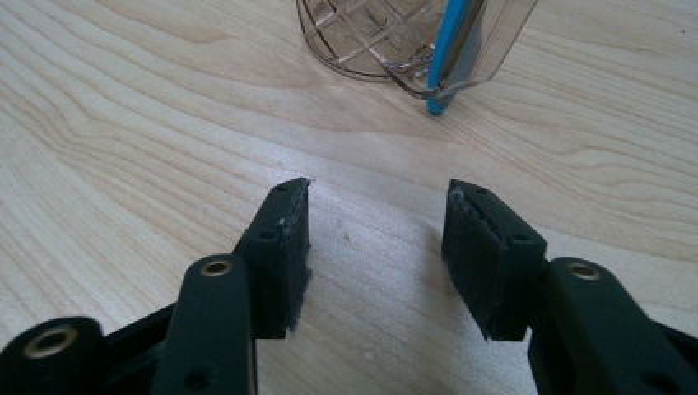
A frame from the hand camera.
The toothbrush at pixel (448, 56) and the point at (223, 153) are 0.081 m apart.
When the toothbrush at pixel (448, 56) and the cup at pixel (374, 37) are compared by distance to the camera, the closer is the toothbrush.
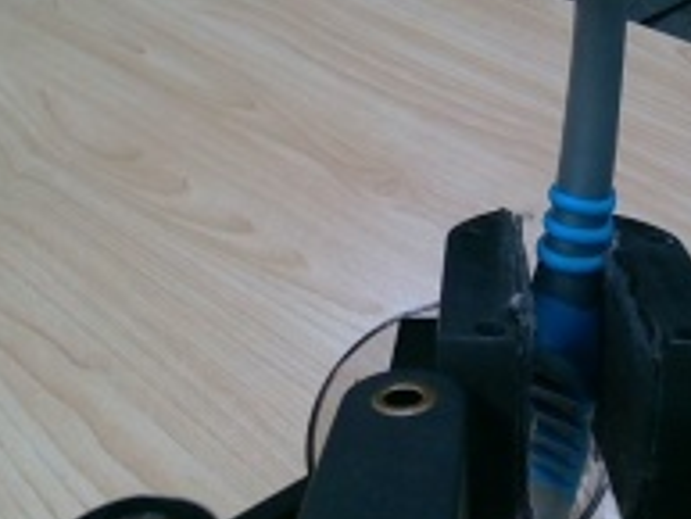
The toothbrush at pixel (588, 94) and the point at (302, 55) are 0.401 m apart.
When the point at (549, 130) and the toothbrush at pixel (588, 94) are compared by distance to the camera, the closer is the toothbrush at pixel (588, 94).
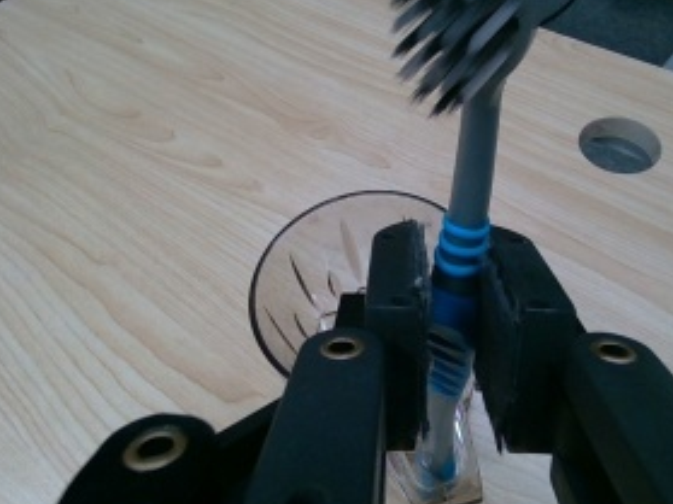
The cup at pixel (309, 280) and the point at (488, 104) are 0.142 m apart.
When the cup at pixel (309, 280) and the toothbrush at pixel (461, 244) are compared by distance to the camera, the closer is the toothbrush.
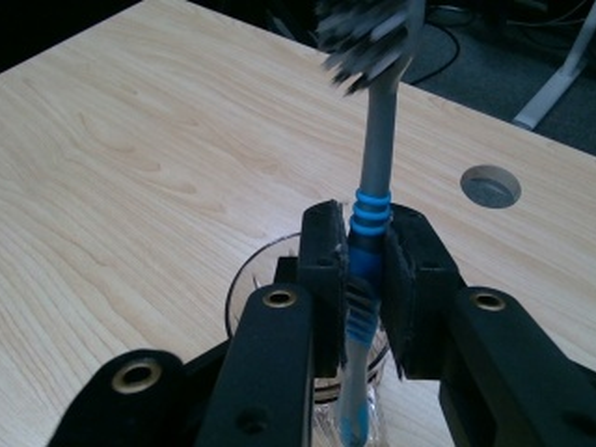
The point at (485, 323) and the toothbrush at pixel (365, 243) are 0.035 m apart.
When the toothbrush at pixel (365, 243) and the mug at pixel (256, 274) are compared by distance to the camera, the closer is the toothbrush.
